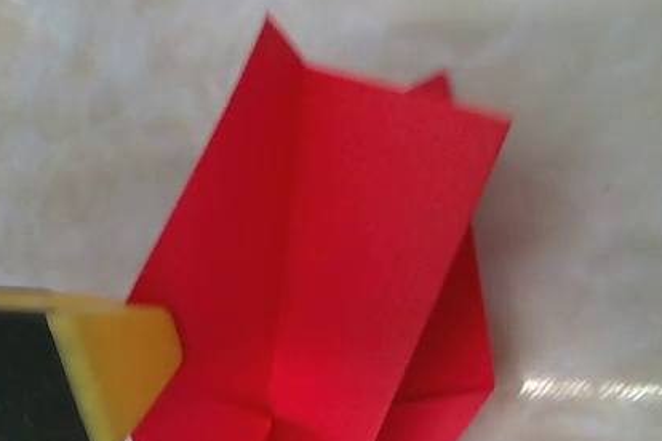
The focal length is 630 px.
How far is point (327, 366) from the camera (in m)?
0.150
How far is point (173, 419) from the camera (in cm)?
15.4
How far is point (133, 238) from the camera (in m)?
0.256
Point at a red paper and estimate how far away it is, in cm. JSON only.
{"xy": [312, 266], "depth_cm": 15.1}
